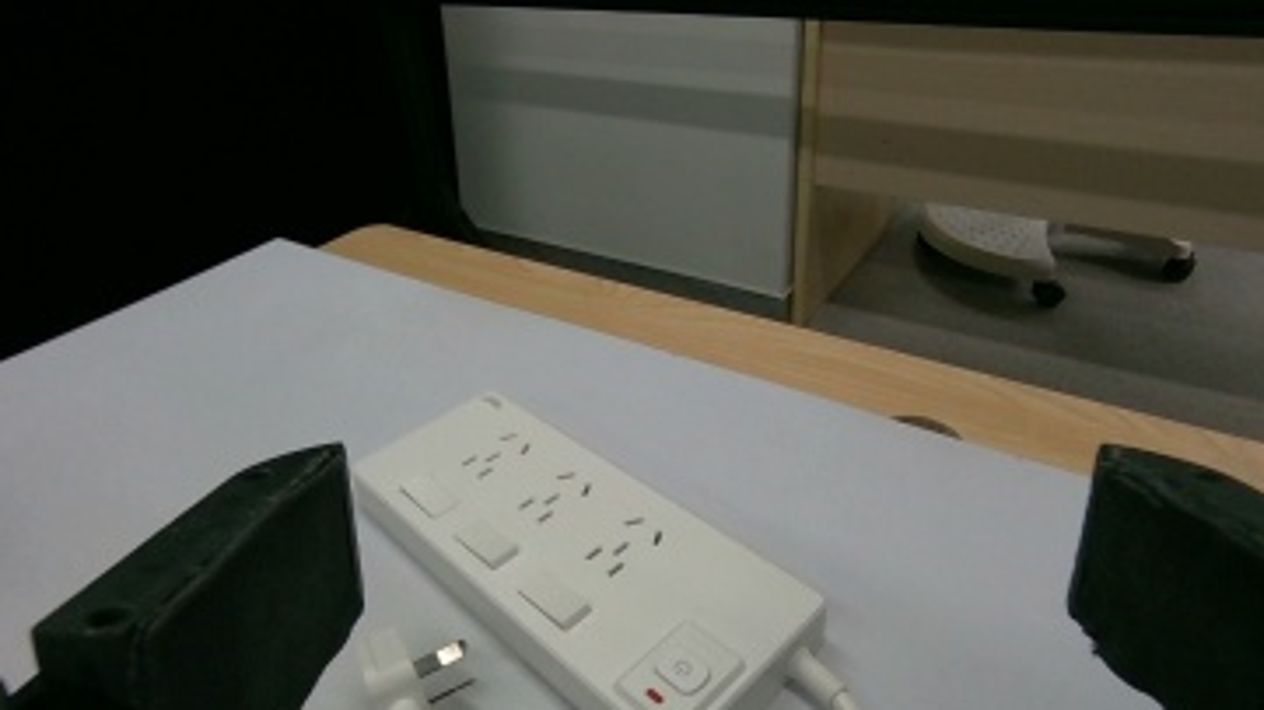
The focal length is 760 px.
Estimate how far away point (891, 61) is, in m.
1.33
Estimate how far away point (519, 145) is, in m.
1.81
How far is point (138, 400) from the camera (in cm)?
46.9
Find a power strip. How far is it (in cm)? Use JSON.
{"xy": [656, 620], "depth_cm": 27.9}
